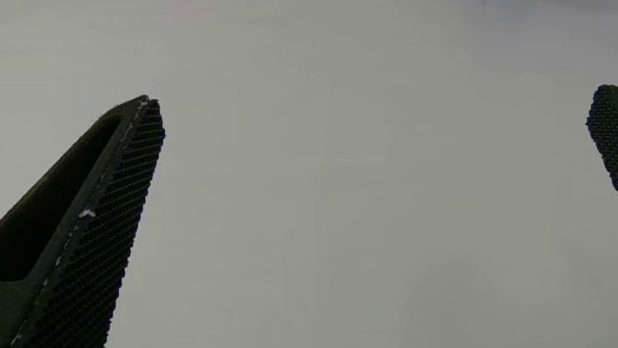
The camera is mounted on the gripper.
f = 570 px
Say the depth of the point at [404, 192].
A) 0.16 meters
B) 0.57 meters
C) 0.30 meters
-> C
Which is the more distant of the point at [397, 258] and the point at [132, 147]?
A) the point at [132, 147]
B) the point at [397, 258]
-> B
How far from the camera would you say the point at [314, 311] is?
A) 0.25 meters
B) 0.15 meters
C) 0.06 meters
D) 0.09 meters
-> A
